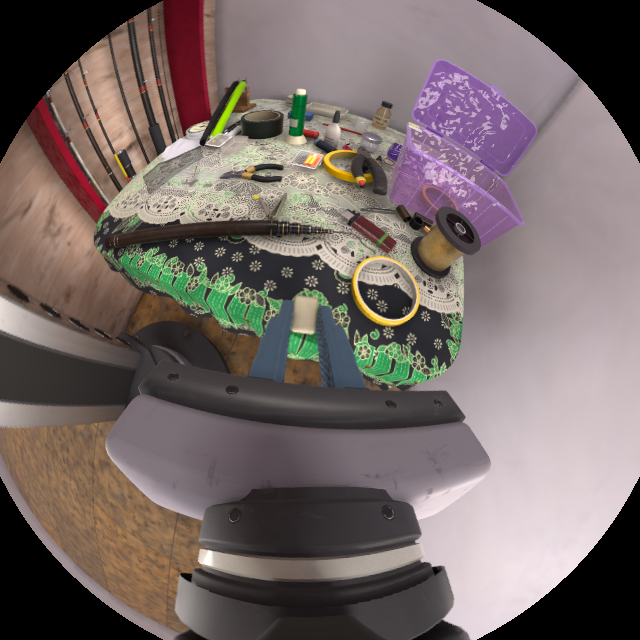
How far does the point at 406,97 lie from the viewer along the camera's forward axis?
13.31 inches

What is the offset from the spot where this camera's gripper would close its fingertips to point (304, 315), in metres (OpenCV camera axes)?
(-0.001, 0.001, 0.000)

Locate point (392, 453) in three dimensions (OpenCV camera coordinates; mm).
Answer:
(21, 39, 52)

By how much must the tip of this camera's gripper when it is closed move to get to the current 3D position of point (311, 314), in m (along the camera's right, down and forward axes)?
(0.006, 0.000, 0.001)

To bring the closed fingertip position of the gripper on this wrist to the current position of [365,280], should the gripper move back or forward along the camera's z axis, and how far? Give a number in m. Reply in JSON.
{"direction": "forward", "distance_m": 0.038}

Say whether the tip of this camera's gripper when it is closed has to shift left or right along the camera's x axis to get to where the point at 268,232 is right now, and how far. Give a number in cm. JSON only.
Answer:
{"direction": "left", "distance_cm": 4.6}

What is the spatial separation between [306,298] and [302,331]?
0.034 metres

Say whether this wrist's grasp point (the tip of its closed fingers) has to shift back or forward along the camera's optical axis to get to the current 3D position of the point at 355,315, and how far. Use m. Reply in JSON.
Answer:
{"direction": "forward", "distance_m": 0.023}

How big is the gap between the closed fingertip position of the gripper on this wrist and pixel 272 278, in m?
0.059

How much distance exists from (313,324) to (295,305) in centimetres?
2.6

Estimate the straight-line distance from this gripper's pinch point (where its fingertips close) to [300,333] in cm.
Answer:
2.1

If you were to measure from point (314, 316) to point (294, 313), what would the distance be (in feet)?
0.065

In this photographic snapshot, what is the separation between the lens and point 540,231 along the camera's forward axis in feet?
0.881

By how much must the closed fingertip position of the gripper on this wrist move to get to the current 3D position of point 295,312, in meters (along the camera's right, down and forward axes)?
(-0.009, -0.002, 0.000)

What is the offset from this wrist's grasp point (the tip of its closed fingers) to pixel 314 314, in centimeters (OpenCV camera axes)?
(0.9, 0.0, 0.2)

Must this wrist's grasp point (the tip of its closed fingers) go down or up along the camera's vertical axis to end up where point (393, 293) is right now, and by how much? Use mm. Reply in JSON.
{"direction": "up", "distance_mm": 26}

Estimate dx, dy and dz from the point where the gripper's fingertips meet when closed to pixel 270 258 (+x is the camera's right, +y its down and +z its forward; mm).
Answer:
(-43, -65, 28)

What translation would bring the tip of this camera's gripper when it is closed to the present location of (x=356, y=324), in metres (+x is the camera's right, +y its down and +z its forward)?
(0.054, 0.010, 0.020)

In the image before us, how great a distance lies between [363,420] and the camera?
6.5 cm

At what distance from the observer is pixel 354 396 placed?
76mm
